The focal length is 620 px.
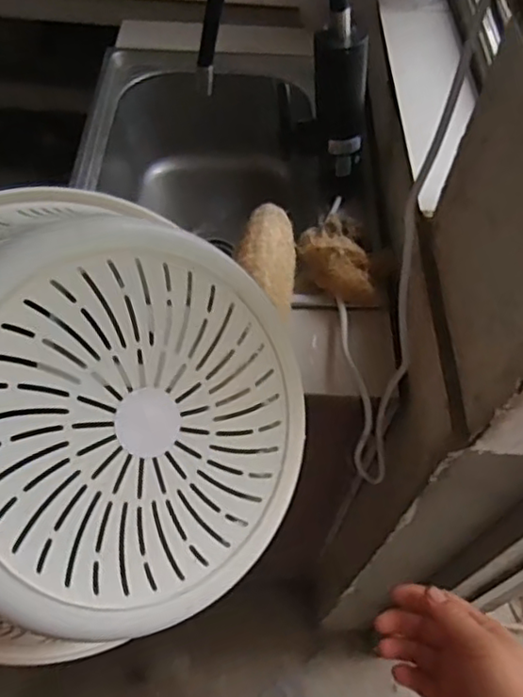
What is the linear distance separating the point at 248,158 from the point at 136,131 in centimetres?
19.6

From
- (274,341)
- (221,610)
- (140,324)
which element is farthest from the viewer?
(221,610)

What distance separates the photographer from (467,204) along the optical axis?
567 millimetres

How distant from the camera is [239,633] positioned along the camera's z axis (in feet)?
3.96

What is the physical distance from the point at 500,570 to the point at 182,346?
543 millimetres

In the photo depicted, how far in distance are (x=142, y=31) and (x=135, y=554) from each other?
974mm

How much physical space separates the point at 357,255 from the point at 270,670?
85.1 cm

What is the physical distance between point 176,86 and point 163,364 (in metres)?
0.80

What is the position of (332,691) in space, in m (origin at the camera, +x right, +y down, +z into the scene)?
(0.133, 0.647, 1.178)

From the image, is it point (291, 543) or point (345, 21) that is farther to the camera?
point (291, 543)

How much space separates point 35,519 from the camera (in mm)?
311

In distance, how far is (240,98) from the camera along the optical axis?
1040 millimetres

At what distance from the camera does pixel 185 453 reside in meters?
0.36

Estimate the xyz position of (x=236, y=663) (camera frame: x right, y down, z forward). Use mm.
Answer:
(-47, 598, 1185)

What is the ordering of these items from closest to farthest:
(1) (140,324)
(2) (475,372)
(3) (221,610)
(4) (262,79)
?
(1) (140,324) → (2) (475,372) → (4) (262,79) → (3) (221,610)

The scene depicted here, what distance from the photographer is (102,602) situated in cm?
32.8

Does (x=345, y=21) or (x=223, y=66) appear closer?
(x=345, y=21)

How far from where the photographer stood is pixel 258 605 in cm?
122.9

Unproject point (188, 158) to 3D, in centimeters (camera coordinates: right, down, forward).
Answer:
(-12.6, -33.0, 108.8)

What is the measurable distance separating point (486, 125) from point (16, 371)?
1.423 feet

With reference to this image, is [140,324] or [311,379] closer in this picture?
[140,324]

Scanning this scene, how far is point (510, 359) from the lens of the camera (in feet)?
1.55

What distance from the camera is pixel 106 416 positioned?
1.099ft
